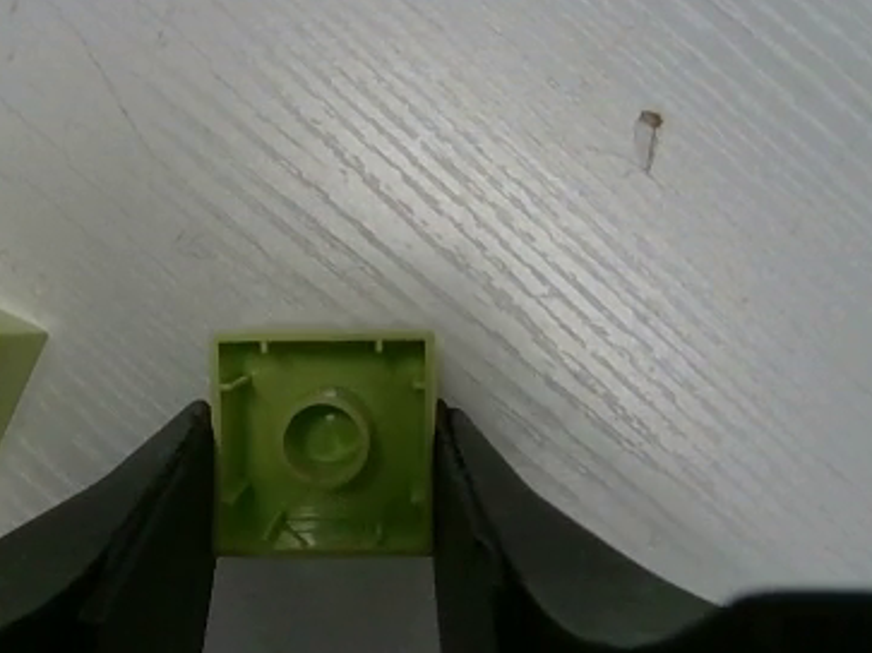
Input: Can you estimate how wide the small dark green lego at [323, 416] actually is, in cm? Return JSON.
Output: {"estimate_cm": 3.0}
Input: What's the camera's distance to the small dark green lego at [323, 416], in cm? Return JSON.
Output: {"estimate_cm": 13.3}
